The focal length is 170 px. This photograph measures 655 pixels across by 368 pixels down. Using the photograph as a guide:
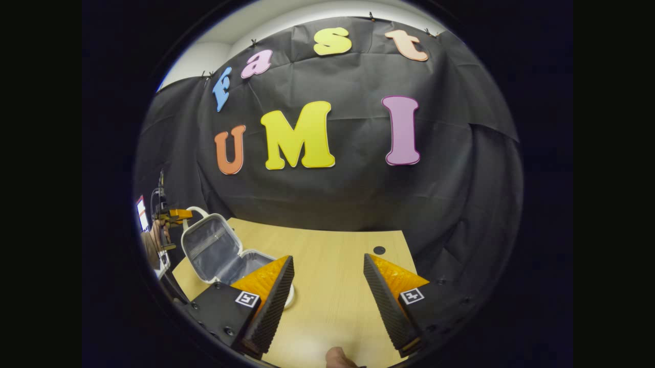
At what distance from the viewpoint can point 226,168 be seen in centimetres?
81.0

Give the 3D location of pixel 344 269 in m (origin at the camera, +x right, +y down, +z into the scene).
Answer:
(0.062, 0.288, 0.563)

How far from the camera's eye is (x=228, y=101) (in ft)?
2.21

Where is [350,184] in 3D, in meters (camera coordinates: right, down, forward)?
(0.096, -0.069, 0.688)

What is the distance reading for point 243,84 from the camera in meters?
0.62

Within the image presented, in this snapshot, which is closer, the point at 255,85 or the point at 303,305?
the point at 303,305

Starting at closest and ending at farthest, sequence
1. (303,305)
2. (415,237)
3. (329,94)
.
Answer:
(303,305)
(329,94)
(415,237)

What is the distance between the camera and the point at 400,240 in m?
0.70

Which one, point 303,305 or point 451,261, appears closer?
point 303,305

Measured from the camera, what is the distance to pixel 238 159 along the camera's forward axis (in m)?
0.77

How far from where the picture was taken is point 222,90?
2.134 feet

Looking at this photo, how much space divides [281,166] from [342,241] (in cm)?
46.4

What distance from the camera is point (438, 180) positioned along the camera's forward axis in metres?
0.63

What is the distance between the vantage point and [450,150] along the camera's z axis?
0.57 meters

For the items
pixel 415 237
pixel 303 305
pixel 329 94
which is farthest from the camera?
pixel 415 237

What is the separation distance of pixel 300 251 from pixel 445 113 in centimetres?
93.8

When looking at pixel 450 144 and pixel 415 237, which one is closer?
pixel 450 144

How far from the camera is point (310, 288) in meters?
0.48

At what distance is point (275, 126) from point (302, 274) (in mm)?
691

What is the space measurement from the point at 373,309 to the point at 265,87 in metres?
1.10

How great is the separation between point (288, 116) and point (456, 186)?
0.85 meters

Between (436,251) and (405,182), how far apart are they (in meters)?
0.54

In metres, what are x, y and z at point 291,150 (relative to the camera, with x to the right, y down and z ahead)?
(-0.149, -0.238, 0.675)
